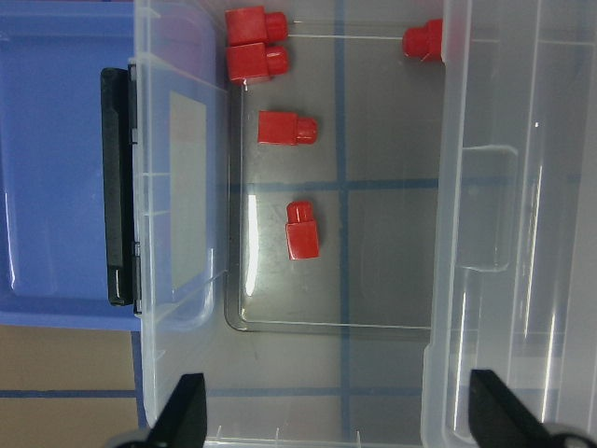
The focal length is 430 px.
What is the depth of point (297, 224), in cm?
43.1
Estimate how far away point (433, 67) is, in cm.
44.0
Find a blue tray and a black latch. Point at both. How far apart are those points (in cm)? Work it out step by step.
Blue tray: at (57, 46), depth ≈ 44.8 cm
Black latch: at (118, 83), depth ≈ 30.8 cm
Difference across the image ≈ 15.0 cm
Depth difference = 44.8 − 30.8 = 14.0 cm
Total distance = √(difference across the image² + depth difference²) = √(15.0² + 14.0²) = 20.5 cm
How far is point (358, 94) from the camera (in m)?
0.447
